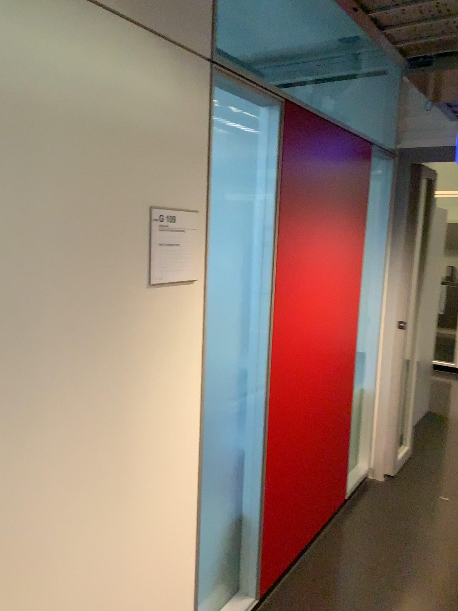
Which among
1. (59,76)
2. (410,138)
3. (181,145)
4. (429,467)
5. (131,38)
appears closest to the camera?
(59,76)

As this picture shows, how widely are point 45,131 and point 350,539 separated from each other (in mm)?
2590

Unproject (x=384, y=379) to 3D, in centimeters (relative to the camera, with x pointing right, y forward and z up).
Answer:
(102, 332, -53)

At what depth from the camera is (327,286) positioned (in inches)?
97.3

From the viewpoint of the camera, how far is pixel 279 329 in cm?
207

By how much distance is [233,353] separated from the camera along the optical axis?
6.74 feet

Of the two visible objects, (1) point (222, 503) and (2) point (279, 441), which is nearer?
(1) point (222, 503)

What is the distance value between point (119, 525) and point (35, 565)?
0.27 metres

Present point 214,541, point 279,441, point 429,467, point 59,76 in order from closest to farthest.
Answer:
point 59,76, point 214,541, point 279,441, point 429,467

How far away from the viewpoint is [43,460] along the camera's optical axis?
115 centimetres

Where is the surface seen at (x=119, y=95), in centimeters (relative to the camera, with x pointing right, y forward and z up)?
(-26, 123, 49)

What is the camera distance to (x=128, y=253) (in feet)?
4.31

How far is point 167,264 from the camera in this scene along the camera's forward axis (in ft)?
4.70

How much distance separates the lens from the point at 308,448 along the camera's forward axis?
252 centimetres

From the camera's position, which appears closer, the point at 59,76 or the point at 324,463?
the point at 59,76

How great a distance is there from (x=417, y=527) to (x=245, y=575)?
1205 millimetres

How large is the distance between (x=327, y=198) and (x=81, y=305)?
1497 mm

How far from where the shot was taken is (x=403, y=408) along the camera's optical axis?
12.2ft

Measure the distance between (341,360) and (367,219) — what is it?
3.06 feet

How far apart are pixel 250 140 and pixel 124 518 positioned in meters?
1.39

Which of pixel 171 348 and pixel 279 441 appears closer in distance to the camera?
pixel 171 348

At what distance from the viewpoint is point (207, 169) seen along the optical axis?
1.55 meters

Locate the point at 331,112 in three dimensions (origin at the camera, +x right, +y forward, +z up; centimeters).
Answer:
(69, 336, 123)
